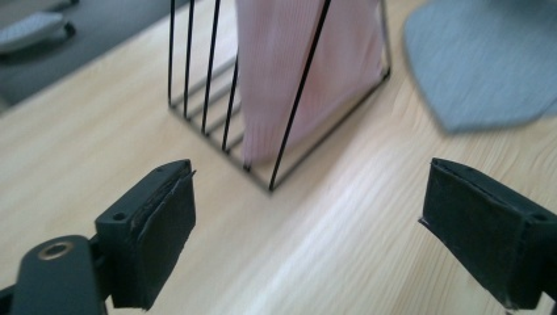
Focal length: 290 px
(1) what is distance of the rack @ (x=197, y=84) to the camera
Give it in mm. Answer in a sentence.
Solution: From the lens, the rack @ (x=197, y=84) is about 332 millimetres away.
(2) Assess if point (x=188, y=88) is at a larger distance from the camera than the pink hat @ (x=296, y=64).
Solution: Yes.
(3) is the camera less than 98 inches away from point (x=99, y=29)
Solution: Yes.
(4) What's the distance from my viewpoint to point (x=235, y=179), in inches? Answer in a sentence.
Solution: The camera is separated from point (x=235, y=179) by 10.2 inches.
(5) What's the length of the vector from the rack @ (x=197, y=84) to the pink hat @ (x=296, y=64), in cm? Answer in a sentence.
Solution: The distance of the rack @ (x=197, y=84) from the pink hat @ (x=296, y=64) is about 18.8 centimetres.
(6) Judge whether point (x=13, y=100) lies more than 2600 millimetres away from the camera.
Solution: No.
